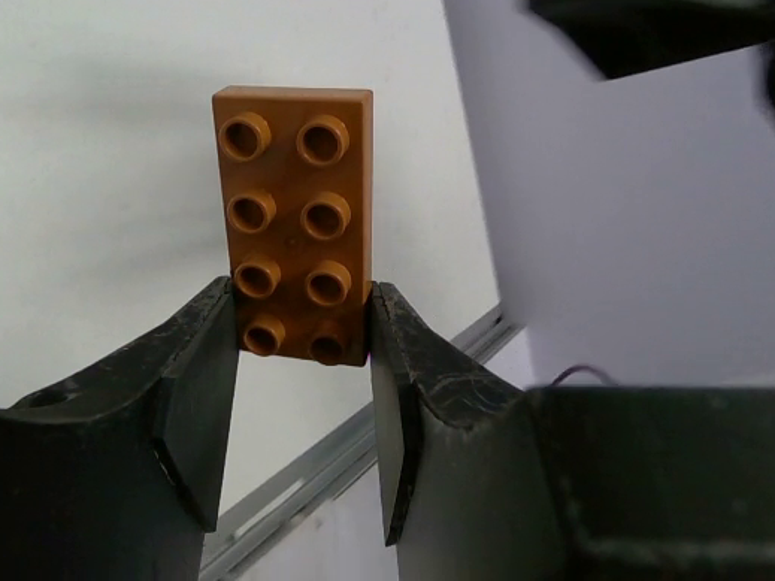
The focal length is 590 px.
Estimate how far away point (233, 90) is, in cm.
12.3
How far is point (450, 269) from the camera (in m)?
0.696
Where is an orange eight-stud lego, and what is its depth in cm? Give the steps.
Pixel: (294, 208)
Endpoints: (226, 227), (371, 227)
Span in the image = 371 − 226 = 145 px
Physical span ≈ 3.1 cm
Distance = focal length × physical span / span in the image = 590 × 3.1 / 145 = 12.6 cm
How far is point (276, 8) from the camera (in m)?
0.493
